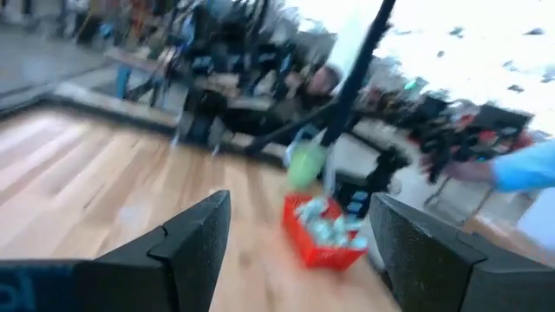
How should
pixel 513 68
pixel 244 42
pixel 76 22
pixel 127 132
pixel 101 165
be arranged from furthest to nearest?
pixel 76 22, pixel 513 68, pixel 127 132, pixel 244 42, pixel 101 165

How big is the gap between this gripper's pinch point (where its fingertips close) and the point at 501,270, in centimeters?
6.4

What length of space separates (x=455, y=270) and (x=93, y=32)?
514.6 cm

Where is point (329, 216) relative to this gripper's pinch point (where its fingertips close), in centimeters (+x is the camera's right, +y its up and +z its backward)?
(9.3, -9.8, -46.2)

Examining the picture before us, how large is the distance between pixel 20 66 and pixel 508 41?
561.3cm

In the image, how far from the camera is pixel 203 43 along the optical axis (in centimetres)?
57.5

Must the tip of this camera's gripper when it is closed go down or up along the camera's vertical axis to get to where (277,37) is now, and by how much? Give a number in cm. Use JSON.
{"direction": "up", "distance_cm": 28.0}

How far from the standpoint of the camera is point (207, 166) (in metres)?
0.674

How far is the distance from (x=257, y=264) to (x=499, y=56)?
438.4 centimetres

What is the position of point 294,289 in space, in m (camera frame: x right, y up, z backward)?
(0.022, -0.192, -0.412)

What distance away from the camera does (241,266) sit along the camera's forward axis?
0.415 metres

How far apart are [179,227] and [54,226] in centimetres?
39.7

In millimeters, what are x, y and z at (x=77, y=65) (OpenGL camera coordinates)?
(-2600, 1203, -3585)

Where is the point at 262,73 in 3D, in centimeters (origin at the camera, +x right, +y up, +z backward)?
(-3.8, 19.0, -62.5)

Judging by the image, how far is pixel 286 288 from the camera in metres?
0.408

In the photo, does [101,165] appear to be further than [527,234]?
No

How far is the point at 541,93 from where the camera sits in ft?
10.855

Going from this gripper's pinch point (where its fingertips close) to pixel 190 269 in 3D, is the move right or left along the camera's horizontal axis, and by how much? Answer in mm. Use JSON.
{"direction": "left", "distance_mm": 32}

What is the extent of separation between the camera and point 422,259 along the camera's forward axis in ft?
0.249

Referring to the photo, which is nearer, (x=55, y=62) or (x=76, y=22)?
(x=55, y=62)

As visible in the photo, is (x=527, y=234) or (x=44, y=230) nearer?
(x=44, y=230)

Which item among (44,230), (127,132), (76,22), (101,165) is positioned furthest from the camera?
(76,22)

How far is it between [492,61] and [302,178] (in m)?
4.063

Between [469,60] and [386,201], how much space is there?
4.535 m

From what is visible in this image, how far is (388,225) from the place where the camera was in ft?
0.309

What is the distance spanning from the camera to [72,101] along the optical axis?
2.308ft

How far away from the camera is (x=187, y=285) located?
6.7 centimetres
